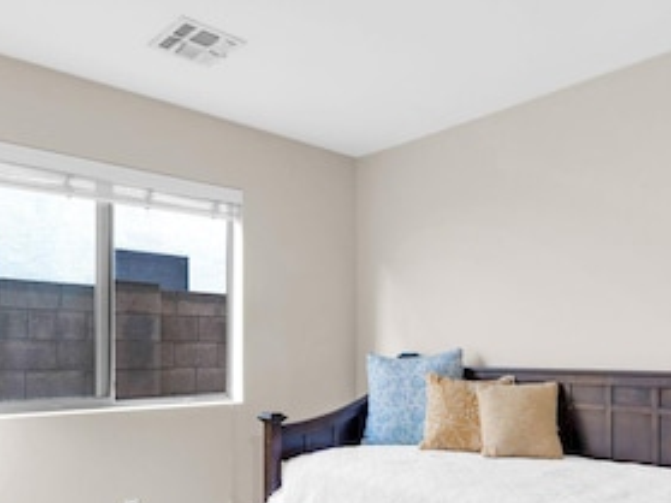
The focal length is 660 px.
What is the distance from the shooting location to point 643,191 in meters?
2.97

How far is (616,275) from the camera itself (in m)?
3.01

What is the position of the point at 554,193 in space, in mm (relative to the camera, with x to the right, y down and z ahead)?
(1062, -256, 3305)

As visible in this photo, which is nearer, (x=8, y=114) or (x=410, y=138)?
(x=8, y=114)

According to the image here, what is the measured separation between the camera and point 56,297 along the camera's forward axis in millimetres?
3095

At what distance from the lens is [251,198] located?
377 centimetres

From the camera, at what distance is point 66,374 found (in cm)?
307

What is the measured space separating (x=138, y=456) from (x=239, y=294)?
3.40 ft

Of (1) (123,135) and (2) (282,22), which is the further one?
(1) (123,135)

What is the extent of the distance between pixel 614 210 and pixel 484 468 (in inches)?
52.0

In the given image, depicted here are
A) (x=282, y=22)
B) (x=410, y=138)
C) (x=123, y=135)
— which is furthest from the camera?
(x=410, y=138)

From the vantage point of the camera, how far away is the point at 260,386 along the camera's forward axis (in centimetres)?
365

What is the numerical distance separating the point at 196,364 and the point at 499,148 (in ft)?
6.49

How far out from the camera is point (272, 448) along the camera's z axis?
3018 millimetres

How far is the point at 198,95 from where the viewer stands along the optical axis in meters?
3.39

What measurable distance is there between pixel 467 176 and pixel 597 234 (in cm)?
85

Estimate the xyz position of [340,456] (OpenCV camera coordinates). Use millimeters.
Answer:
(22, 947, 2918)

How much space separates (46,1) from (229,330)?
71.4 inches

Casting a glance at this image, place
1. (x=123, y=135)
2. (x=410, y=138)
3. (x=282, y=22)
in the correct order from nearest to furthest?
(x=282, y=22) → (x=123, y=135) → (x=410, y=138)

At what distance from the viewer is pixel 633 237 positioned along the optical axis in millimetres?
2974

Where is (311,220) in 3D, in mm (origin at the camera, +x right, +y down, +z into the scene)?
(-147, -162, 4060)

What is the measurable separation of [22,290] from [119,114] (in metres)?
0.96
